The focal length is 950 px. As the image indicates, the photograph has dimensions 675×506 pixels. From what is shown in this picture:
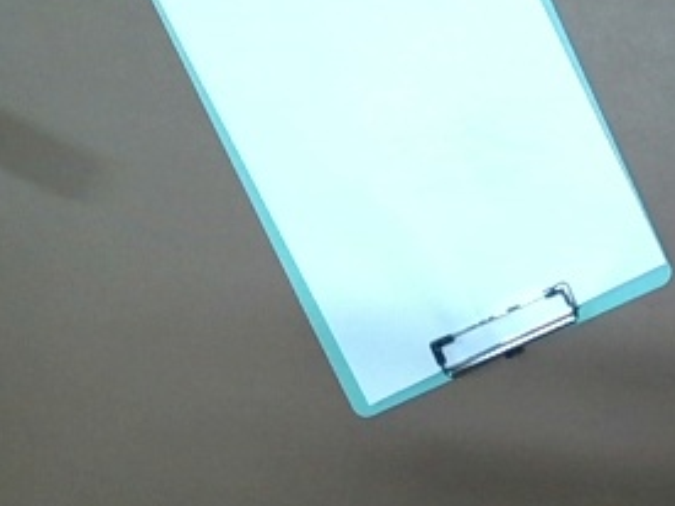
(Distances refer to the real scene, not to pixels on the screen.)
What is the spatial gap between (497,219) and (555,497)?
0.184 metres

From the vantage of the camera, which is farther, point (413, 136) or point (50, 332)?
point (50, 332)

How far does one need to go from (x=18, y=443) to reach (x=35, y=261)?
124mm

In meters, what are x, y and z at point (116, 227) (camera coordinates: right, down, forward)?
(-0.138, -0.016, 0.646)

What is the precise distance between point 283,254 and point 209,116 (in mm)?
97

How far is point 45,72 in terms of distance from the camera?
64.7 centimetres

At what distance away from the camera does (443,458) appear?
611 mm

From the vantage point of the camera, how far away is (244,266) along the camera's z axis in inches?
24.76

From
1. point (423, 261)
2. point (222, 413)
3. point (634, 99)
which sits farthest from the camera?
point (222, 413)

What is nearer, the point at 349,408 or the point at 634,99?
the point at 634,99

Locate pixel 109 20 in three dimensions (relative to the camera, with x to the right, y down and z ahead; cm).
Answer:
(-13.9, -14.4, 63.3)

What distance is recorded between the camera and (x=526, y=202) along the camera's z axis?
0.580 metres

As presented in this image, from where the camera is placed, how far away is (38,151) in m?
0.653

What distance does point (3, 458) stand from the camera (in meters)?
0.681

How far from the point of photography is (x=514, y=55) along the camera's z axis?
57.4 centimetres

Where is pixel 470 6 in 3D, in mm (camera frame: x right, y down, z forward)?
(81, -150, 578)

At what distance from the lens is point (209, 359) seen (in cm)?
64.0

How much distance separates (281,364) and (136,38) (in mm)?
224

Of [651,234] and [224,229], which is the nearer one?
[651,234]

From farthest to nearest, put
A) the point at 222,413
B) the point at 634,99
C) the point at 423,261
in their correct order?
the point at 222,413, the point at 423,261, the point at 634,99

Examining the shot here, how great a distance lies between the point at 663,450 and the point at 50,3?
1.572 feet

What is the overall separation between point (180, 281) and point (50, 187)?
10.2 centimetres

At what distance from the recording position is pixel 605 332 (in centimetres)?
57.8
